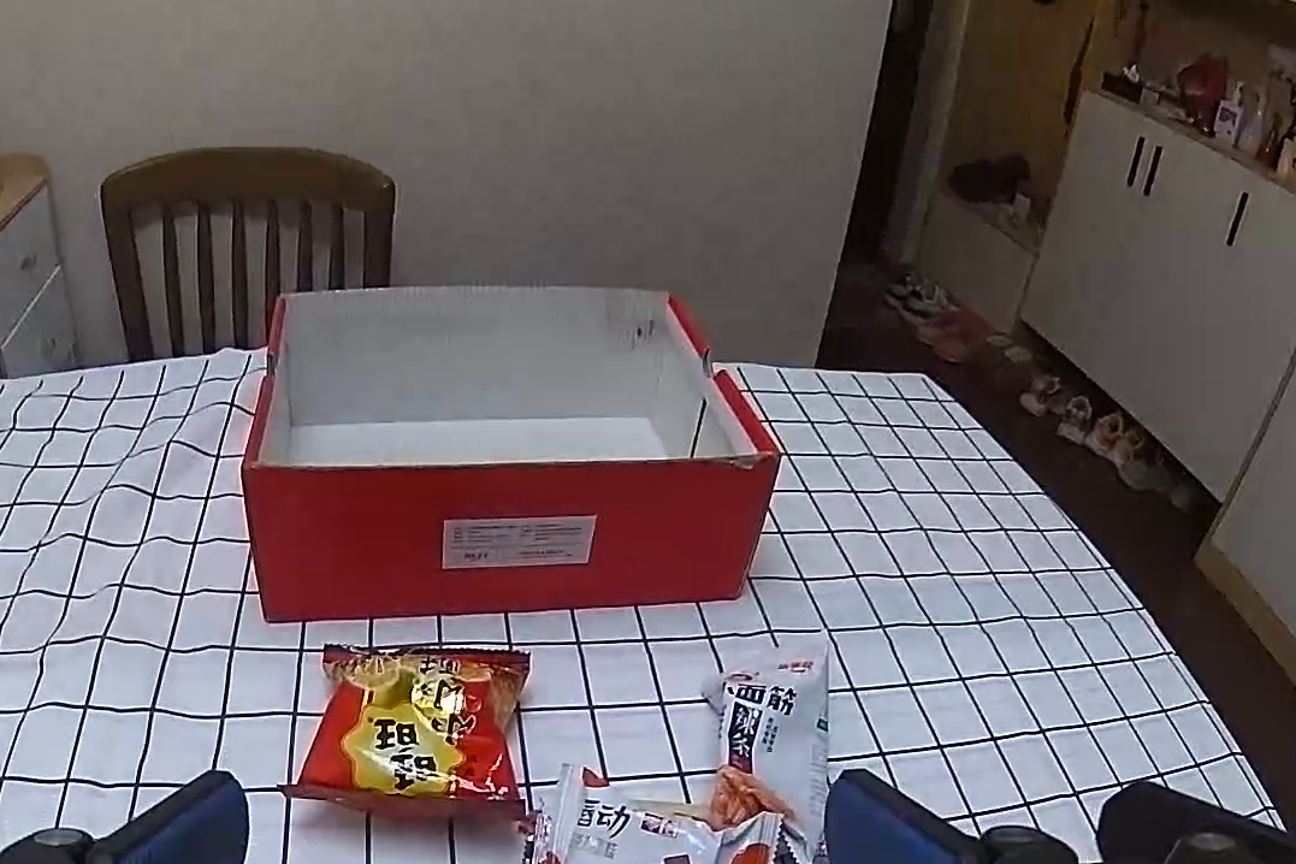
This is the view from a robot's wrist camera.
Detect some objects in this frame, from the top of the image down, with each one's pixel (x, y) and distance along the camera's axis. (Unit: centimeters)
wooden chair: [312, 194], 113.9 cm
red cardboard box: [410, 451], 62.5 cm
red snack bag: [410, 732], 39.5 cm

